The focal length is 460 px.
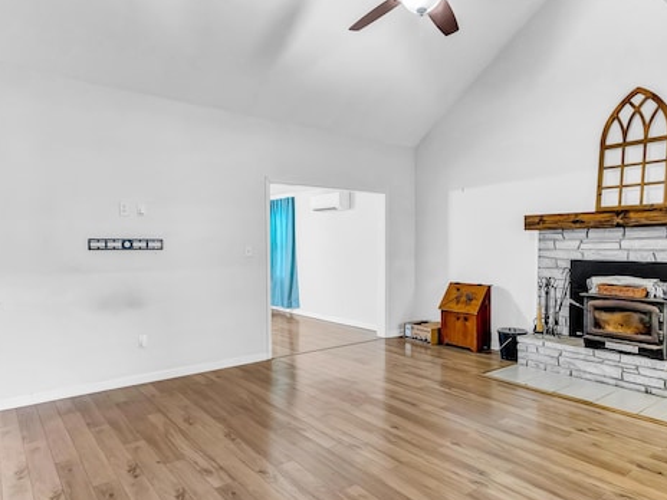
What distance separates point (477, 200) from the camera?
5.54m

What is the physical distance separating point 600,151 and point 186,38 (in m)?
3.93

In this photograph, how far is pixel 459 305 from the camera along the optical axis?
17.9ft

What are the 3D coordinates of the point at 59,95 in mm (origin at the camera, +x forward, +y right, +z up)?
(3788, -2224, 1257)

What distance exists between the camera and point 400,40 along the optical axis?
4577 millimetres

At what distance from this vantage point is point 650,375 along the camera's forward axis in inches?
149

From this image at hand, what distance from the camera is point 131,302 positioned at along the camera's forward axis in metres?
4.16

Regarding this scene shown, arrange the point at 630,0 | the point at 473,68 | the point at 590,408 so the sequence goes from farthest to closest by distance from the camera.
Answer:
the point at 473,68 → the point at 630,0 → the point at 590,408

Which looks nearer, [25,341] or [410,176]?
[25,341]

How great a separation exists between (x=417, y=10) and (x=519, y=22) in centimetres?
272

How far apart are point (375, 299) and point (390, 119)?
2.54 metres

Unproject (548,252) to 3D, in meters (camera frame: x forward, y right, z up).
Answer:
(4.87, 2.29, -0.02)

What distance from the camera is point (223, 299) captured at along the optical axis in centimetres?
468

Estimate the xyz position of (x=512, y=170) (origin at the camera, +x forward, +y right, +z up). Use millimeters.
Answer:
(5193, 2029, 902)

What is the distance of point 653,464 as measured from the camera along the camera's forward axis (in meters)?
2.64

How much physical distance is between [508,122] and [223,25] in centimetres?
324

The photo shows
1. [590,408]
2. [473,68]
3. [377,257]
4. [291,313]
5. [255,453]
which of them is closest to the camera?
[255,453]

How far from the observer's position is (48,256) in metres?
3.75

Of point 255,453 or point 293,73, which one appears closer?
point 255,453

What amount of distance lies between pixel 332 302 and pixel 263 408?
12.9 ft

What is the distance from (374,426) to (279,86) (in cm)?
328

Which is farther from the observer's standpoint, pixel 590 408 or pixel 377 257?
pixel 377 257

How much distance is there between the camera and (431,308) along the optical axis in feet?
20.3
